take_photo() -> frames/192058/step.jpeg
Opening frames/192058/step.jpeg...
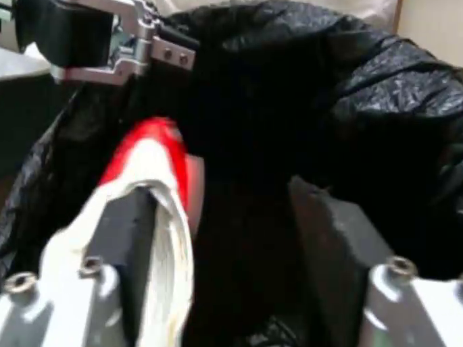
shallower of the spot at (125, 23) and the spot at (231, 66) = the spot at (125, 23)
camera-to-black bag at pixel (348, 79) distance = 19.4 centimeters
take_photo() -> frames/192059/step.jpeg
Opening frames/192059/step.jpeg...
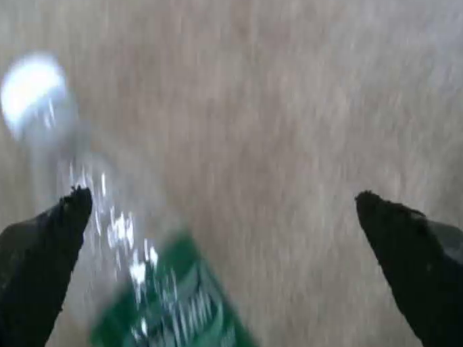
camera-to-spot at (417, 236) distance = 9.9 centimeters
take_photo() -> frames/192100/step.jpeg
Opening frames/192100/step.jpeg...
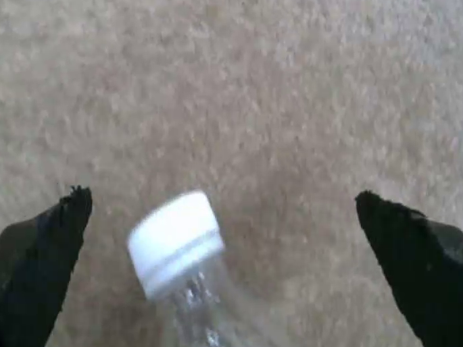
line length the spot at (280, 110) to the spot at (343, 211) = 5.0 centimeters
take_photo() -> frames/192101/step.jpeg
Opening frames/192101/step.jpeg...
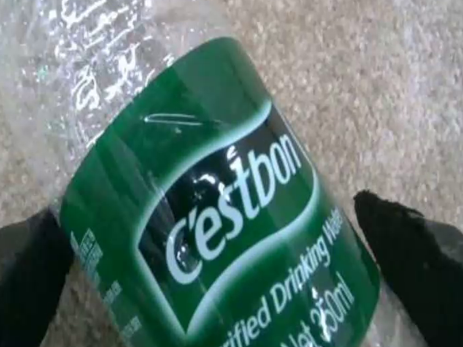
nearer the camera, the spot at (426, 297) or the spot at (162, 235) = the spot at (162, 235)
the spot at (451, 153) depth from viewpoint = 14.7 centimeters
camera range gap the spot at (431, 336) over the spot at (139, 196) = 2.7 centimeters
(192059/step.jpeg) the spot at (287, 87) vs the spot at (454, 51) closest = the spot at (287, 87)
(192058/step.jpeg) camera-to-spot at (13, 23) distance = 17.5 centimeters
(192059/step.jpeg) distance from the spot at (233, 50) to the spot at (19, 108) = 14.8 centimeters
